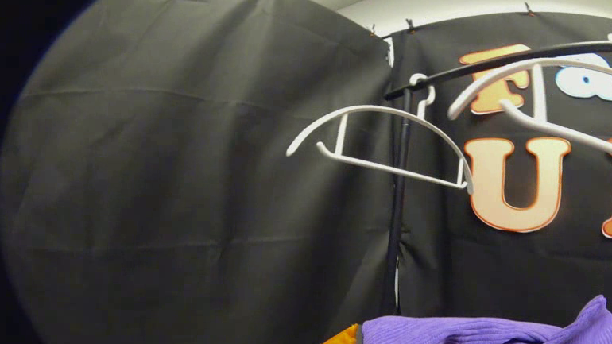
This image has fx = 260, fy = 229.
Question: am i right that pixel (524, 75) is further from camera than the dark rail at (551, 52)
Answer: yes

